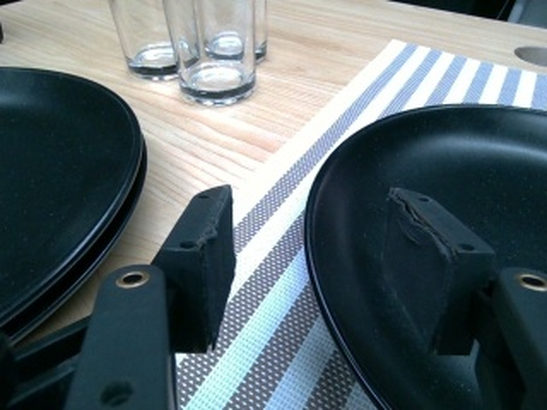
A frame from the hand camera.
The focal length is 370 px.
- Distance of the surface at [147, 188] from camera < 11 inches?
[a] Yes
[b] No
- a
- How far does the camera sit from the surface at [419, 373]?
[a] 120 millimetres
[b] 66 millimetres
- a
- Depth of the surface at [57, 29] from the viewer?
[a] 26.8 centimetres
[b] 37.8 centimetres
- b
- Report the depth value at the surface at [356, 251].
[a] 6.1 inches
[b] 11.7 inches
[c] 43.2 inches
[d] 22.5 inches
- a
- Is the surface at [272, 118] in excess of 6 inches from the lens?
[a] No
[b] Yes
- b
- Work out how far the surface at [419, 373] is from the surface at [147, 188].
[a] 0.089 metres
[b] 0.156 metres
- b
